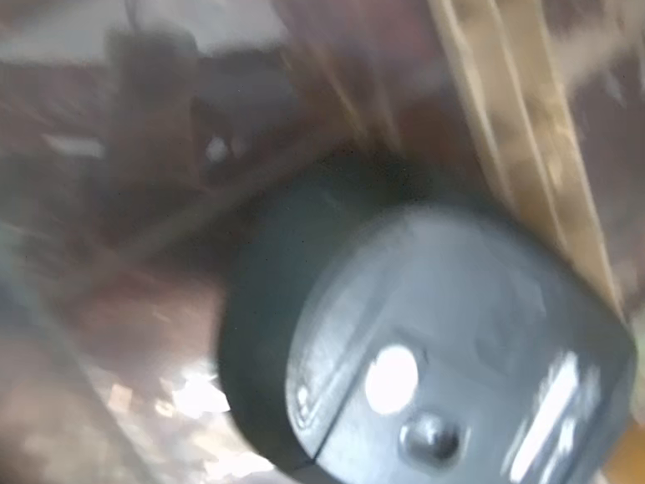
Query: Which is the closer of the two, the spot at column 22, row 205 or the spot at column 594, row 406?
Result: The spot at column 22, row 205.
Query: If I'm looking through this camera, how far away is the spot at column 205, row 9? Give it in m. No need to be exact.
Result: 0.12 meters.
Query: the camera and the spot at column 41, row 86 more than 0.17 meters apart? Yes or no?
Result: No.
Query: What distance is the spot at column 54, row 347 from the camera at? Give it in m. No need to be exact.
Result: 0.12 meters.
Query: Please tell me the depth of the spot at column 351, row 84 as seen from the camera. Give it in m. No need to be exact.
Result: 0.13 meters.
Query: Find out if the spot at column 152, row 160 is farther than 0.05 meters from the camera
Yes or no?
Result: Yes.
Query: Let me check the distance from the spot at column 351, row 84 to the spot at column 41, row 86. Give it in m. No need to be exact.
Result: 0.07 meters.
